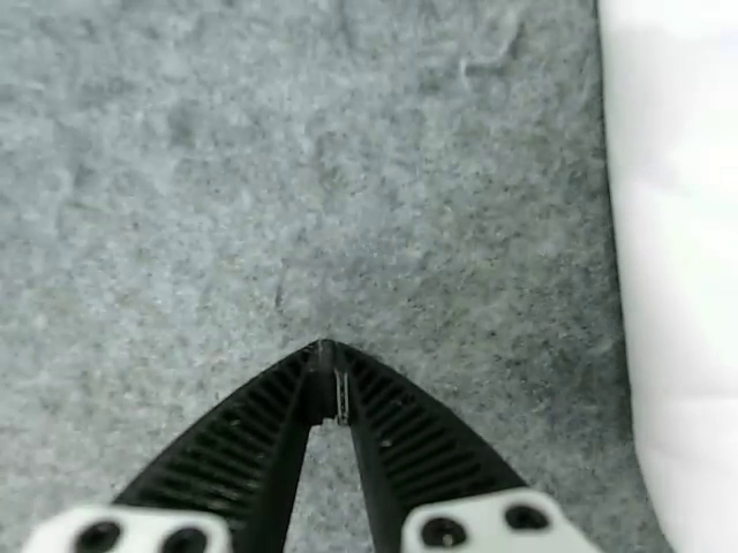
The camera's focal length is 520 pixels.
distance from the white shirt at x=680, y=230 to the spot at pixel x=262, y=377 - 4 in
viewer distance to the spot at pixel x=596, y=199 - 5 in
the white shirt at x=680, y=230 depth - 4 in
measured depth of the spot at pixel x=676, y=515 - 5 in
